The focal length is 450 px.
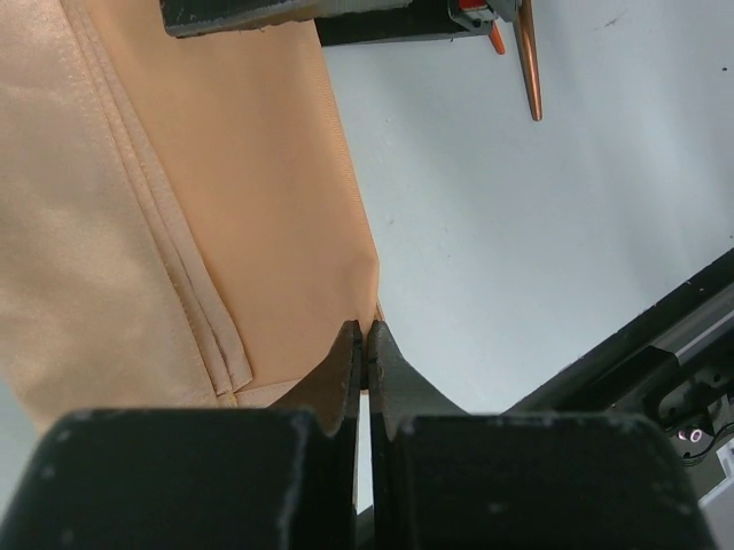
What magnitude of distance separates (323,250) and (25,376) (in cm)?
13.3

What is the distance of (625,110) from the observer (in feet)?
0.801

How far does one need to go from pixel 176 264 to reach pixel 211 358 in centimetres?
4.5

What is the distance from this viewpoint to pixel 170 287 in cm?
19.3

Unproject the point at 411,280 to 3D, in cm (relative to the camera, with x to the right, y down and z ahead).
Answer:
(2.0, 0.1, 22.8)

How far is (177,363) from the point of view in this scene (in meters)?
0.198

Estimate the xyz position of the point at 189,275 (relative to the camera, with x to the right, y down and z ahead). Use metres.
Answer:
(-0.079, -0.001, 0.195)

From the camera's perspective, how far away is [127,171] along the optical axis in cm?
18.0

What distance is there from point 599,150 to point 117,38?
236 mm

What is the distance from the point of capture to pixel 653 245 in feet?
0.884

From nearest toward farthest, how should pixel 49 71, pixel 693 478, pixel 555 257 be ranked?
pixel 49 71, pixel 555 257, pixel 693 478

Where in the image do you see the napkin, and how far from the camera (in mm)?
(207, 195), 190 mm

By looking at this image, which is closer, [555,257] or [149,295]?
[149,295]

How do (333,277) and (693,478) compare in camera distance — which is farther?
(693,478)

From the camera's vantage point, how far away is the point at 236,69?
17.5cm

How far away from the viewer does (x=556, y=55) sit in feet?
0.741

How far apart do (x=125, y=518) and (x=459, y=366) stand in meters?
0.229

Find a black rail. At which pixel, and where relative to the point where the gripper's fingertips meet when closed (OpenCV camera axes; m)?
(642, 344), offset (0.178, 0.025, 0.138)

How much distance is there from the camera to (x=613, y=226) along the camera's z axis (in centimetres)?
25.8
